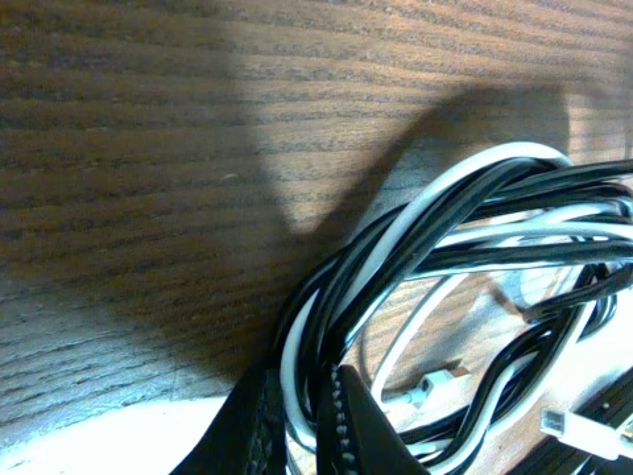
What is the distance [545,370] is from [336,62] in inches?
4.63

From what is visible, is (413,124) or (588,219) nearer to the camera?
(413,124)

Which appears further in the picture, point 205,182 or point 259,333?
point 259,333

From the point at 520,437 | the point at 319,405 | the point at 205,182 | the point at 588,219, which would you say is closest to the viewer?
the point at 205,182

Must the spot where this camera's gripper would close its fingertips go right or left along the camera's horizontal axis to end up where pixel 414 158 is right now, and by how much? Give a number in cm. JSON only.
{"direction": "right", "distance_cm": 2.5}

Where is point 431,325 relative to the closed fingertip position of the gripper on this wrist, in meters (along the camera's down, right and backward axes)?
(-0.006, 0.040, -0.041)

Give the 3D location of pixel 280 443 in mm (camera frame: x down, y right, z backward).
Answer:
(38, -7, -79)

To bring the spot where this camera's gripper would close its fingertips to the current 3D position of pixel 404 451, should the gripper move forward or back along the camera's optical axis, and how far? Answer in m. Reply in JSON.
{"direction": "back", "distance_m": 0.035}

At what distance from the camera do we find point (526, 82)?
10.5 cm

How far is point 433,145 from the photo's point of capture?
9.5cm

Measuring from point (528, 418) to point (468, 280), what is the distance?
9.05 inches

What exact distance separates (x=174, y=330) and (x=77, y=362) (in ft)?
0.053

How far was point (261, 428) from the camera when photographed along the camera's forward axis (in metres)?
0.073

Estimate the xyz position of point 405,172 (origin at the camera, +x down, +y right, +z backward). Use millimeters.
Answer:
(-14, 19, -94)

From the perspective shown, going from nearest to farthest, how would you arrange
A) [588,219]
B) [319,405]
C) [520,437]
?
[319,405]
[588,219]
[520,437]

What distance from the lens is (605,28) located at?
4.49 inches

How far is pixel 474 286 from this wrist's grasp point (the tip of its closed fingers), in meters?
0.074

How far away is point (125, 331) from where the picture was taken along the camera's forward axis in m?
0.070

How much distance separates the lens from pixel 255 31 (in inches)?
2.33

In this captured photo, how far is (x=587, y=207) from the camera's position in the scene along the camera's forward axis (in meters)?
0.110

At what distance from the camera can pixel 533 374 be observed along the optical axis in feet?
0.448

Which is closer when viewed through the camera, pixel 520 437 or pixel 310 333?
pixel 310 333

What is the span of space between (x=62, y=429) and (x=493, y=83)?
0.111 m

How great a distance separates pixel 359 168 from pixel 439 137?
0.90 inches

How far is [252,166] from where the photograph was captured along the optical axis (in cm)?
7.0

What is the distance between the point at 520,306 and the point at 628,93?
8.5 cm

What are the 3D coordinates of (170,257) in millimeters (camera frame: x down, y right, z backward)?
(3, -24, -69)
